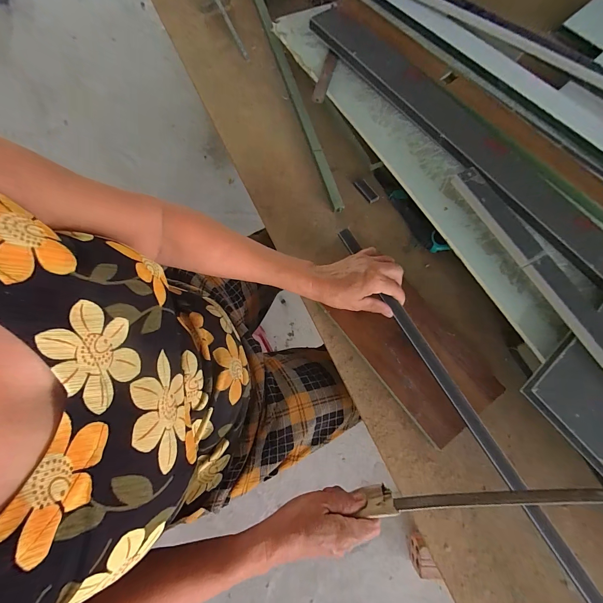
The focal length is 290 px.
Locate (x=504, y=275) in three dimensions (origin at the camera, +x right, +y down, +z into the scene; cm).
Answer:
(28.4, -3.7, 40.8)

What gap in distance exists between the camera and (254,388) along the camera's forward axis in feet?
1.328

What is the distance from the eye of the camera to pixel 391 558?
0.816 m

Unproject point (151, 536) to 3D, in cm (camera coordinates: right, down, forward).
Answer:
(-11.4, 17.9, 22.2)

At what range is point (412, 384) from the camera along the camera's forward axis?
1.350 feet

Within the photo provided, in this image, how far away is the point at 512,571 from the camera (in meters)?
0.364

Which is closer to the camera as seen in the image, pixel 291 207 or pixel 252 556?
pixel 252 556

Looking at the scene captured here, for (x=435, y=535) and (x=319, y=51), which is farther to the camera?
(x=319, y=51)

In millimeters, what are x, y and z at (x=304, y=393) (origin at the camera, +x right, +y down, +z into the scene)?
(5, 138, 438)

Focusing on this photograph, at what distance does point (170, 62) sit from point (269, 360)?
132.6cm

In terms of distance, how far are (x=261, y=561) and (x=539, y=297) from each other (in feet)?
1.512

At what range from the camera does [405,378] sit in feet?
1.357

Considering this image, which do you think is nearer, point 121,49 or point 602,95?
point 602,95

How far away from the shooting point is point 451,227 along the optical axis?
42.7 cm

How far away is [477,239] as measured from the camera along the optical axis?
0.421m

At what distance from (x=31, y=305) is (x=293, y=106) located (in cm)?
54.0

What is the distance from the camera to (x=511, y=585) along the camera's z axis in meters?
0.361

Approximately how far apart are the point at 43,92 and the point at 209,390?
1.723m

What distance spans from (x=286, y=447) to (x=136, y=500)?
23.9cm

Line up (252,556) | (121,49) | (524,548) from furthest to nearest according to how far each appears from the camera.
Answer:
(121,49) > (524,548) > (252,556)

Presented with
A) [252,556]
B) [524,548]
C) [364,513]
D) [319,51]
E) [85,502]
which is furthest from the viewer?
[319,51]

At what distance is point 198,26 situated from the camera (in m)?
0.582

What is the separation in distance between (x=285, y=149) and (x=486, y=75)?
368 millimetres
